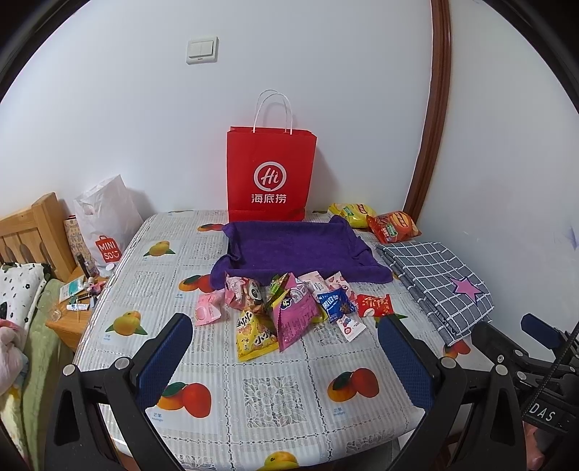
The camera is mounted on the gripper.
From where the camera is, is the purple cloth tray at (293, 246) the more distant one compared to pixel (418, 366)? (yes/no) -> yes
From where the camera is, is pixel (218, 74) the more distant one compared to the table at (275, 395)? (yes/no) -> yes
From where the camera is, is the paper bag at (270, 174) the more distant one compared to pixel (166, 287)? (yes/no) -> yes
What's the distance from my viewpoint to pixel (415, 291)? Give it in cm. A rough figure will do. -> 44 cm
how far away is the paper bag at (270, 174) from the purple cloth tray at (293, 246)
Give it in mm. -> 198 mm
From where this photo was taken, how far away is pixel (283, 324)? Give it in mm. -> 325 mm
